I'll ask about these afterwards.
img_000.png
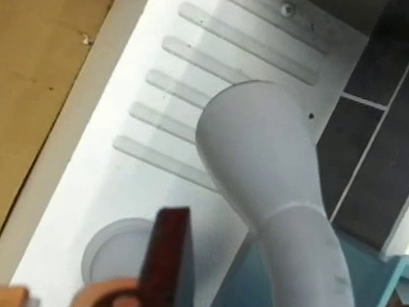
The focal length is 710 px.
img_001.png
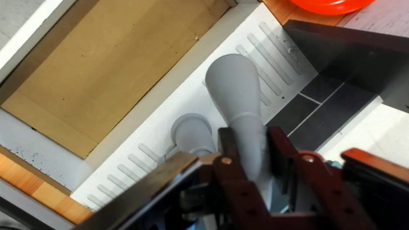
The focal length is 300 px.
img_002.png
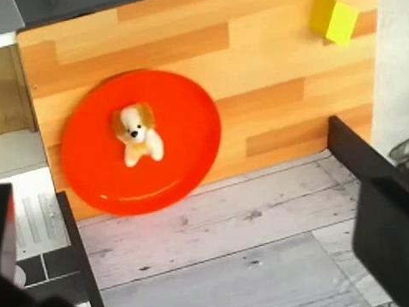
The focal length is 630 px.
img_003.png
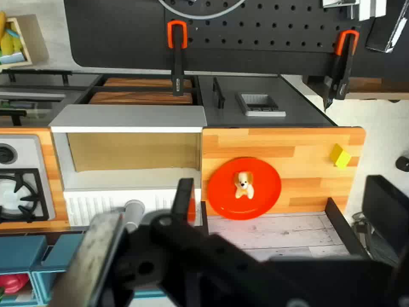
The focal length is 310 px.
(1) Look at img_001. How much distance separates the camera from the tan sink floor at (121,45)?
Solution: ~16.2 inches
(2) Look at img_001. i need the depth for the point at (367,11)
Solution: ~12.9 inches
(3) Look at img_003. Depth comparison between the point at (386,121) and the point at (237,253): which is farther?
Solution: the point at (386,121)
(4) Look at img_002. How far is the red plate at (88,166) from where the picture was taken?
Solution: ~27.5 inches
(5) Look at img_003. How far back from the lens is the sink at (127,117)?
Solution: ~29.7 inches
